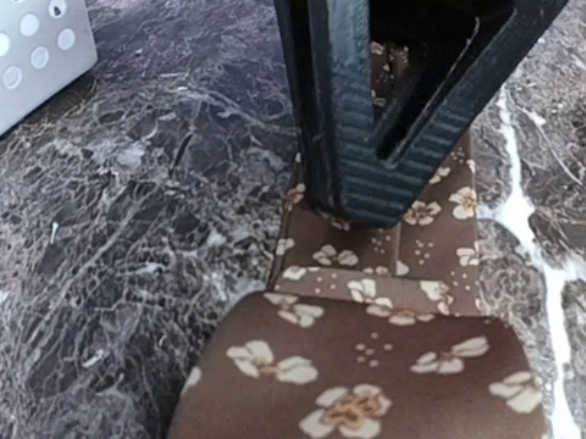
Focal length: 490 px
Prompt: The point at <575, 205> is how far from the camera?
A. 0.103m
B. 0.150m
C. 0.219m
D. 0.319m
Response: B. 0.150m

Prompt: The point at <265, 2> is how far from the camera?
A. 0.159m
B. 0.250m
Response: B. 0.250m

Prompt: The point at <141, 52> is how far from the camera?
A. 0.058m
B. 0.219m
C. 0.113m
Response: B. 0.219m

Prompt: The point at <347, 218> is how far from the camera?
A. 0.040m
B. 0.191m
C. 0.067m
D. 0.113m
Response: D. 0.113m

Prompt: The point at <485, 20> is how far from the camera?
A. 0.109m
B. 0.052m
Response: A. 0.109m

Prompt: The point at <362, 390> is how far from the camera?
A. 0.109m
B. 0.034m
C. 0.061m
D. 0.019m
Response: C. 0.061m

